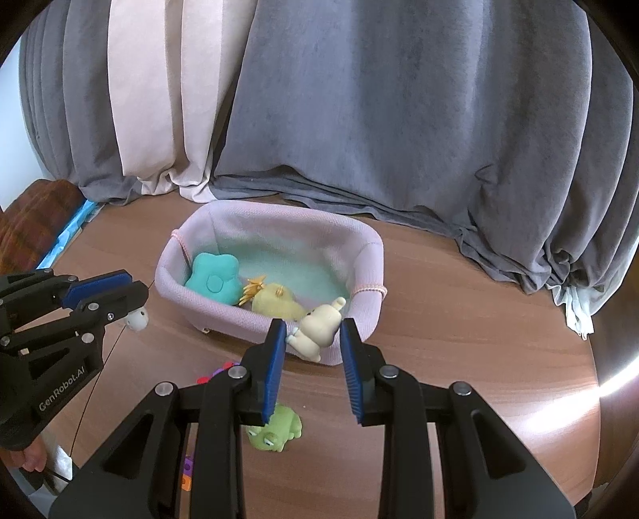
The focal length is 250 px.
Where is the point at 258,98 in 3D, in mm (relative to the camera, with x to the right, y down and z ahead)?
(-89, -255, 323)

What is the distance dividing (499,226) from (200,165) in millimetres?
578

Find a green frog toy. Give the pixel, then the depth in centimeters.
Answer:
(276, 430), 18.7 centimeters

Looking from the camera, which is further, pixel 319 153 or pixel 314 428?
pixel 319 153

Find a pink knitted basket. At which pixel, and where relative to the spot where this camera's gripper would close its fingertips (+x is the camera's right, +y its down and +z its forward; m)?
(279, 211), offset (-0.042, -0.092, 0.149)

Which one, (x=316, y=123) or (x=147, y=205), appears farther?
(x=147, y=205)

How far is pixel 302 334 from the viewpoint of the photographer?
0.407ft

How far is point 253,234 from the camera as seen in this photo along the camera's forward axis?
0.300 m

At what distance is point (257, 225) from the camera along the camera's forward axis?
29.1 cm

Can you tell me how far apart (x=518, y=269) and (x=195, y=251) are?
20.36 inches

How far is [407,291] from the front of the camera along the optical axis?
347 millimetres

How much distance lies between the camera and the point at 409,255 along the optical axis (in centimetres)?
40.0

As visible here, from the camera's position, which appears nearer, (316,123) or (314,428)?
(314,428)

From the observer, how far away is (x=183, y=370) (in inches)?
9.70

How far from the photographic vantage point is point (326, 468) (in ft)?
0.631

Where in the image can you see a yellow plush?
[277,305]

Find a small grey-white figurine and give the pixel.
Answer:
(135, 319)

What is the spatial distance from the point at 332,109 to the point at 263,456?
1.549 feet

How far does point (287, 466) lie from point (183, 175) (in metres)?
0.556

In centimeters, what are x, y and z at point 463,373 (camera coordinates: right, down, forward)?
(19.8, 15.2, 25.7)

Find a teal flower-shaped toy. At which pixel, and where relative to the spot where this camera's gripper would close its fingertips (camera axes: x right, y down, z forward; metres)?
[215, 279], offset (-0.116, -0.013, 0.141)

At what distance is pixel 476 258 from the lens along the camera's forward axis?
1.269 feet

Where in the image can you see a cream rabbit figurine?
[319,327]
